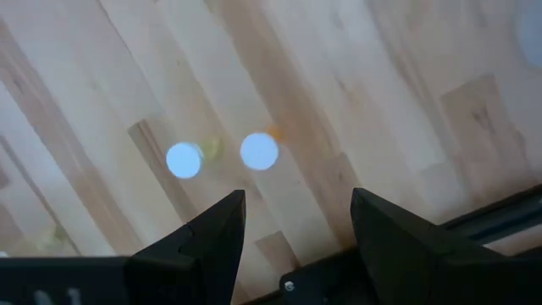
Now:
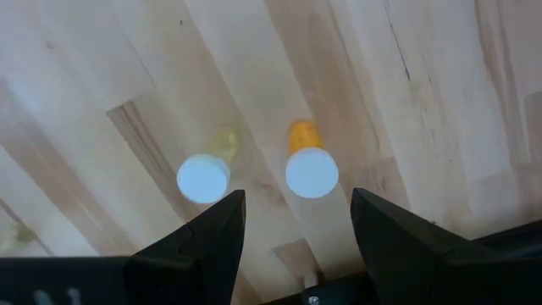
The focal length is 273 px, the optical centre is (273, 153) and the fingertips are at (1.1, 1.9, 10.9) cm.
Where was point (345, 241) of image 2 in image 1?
[313, 230]
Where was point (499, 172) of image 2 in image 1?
[437, 162]
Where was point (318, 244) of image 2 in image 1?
[292, 235]
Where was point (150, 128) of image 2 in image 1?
[157, 140]
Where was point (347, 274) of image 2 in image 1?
[318, 259]
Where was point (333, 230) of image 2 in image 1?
[303, 220]
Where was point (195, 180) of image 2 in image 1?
[183, 172]
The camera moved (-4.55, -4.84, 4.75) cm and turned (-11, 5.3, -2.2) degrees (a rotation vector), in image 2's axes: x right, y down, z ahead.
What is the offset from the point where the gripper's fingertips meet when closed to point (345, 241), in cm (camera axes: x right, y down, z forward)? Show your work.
Same point in image 1: (313, 230)
Lens distortion: small
Without the rotation = (313, 230) rotated by (11, -5.3, 2.2) degrees = (285, 176)
Parallax in y = 176 - 241 = -65 px
Pixels from centre = 176 - 153 = 23 px
Depth = (focal length × move down - pixels from centre × move ahead) / parallax = (273 × (-4.84) - 23 × 4.75) / (-65) = (-1321.32 - 109.25) / (-65) = -1430.57 / (-65) = 22.0 cm
Right of the camera = (x - centre x) × depth / focal length = (345 - 273) × 22.0 / 273 = 5.8 cm
Down from the camera = (y - centre y) × depth / focal length = (241 - 153) × 22.0 / 273 = 7.1 cm
Offset = (right, down, depth) - fingertips = (5.8, 7.1, 22.0) - (1.1, 1.9, 10.9) = (4.7, 5.2, 11.1) cm
Would the fingertips close on that exact spot? no
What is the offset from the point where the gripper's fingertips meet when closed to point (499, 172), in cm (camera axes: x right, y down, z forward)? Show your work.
Same point in image 1: (437, 162)
Lens distortion: small
Without the rotation = (437, 162) rotated by (11, -5.3, 2.2) degrees = (406, 116)
Parallax in x = 406 - 499 = -93 px
Pixels from centre = 406 - 273 = 133 px
Depth = (focal length × move right - pixels from centre × move ahead) / parallax = (273 × (-4.55) - 133 × 4.75) / (-93) = (-1242.15 - 631.75) / (-93) = -1873.9 / (-93) = 20.1 cm
Right of the camera ≈ 16.8 cm
Down from the camera ≈ 1.4 cm
Offset = (right, down, depth) - fingertips = (16.8, 1.4, 20.1) - (1.1, 1.9, 10.9) = (15.7, -0.5, 9.2) cm
Would the fingertips close on that exact spot? no
